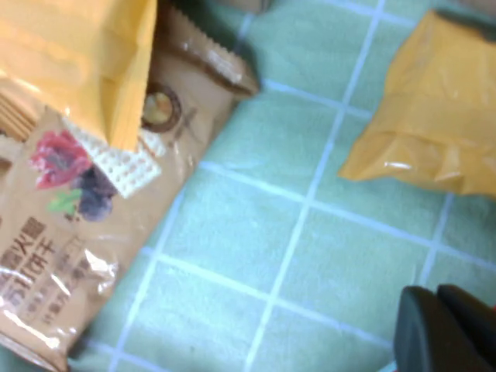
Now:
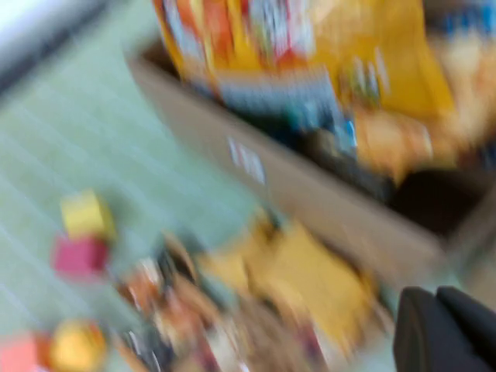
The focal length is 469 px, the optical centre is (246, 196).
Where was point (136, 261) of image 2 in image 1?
out of view
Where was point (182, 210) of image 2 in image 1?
out of view
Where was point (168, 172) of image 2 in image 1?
out of view
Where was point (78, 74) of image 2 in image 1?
out of view
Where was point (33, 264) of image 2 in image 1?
out of view
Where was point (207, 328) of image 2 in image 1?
out of view
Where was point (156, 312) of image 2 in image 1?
out of view
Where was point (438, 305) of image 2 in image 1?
on the gripper
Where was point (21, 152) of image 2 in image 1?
out of view
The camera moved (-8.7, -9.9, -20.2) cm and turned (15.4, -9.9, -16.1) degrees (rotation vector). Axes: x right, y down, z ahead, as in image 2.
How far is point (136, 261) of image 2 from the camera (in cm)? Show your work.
Match in image 1: out of view, so can't triangulate
Estimated depth ≈ 45.5 cm
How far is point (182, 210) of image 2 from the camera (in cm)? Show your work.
Match in image 1: out of view, so can't triangulate
Estimated depth ≈ 47.1 cm
